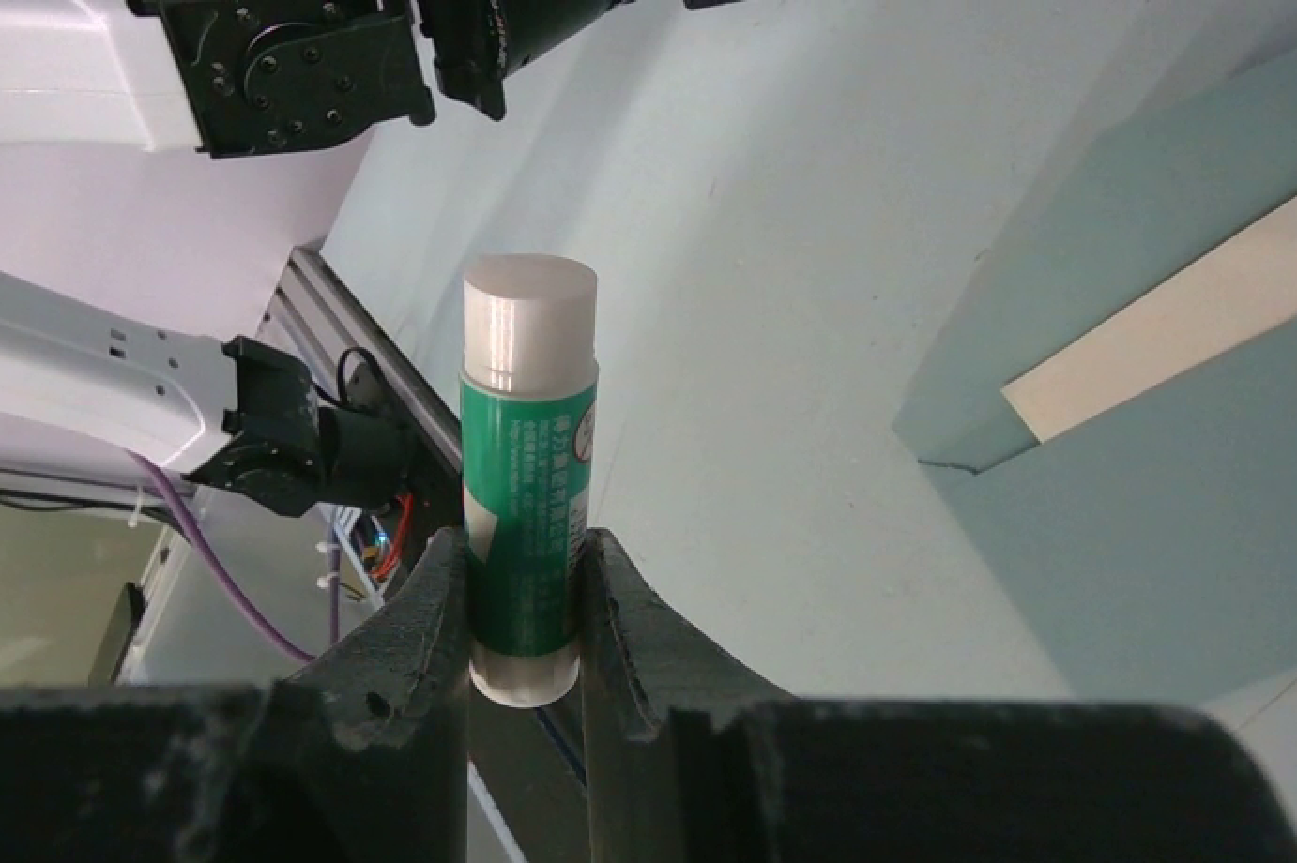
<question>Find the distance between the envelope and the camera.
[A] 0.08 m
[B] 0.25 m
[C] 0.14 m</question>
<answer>[B]</answer>
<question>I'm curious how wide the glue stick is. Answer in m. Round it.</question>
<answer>0.02 m.</answer>
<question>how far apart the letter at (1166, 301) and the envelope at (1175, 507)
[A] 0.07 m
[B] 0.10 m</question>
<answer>[A]</answer>
